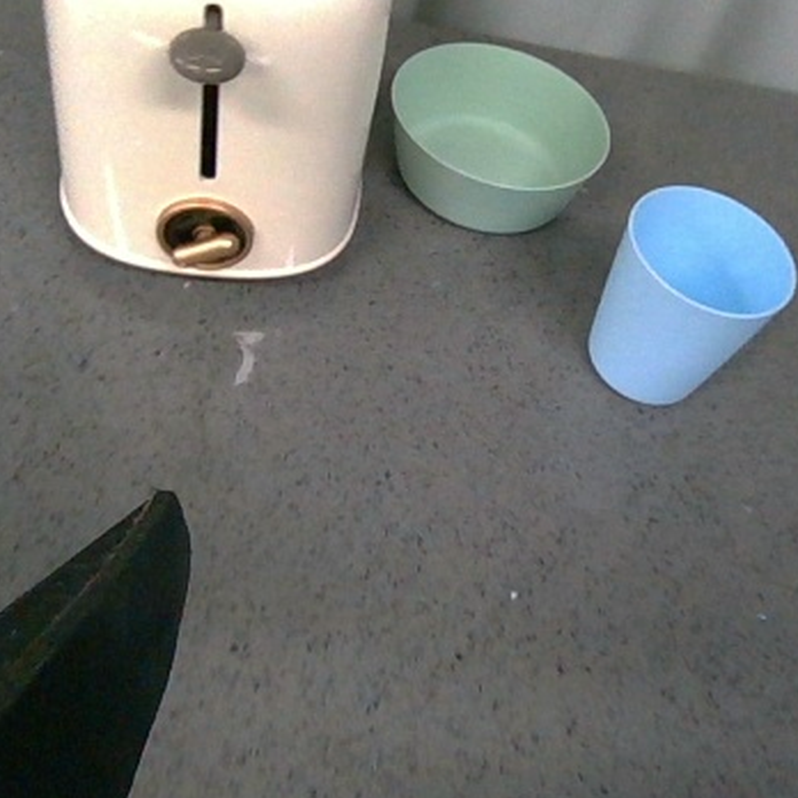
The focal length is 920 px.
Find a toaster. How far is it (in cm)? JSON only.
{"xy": [216, 14], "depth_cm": 30.9}
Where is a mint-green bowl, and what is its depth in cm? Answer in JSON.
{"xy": [501, 131], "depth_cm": 54.2}
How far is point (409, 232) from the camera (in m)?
0.476
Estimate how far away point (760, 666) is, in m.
0.368
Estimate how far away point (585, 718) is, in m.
0.337
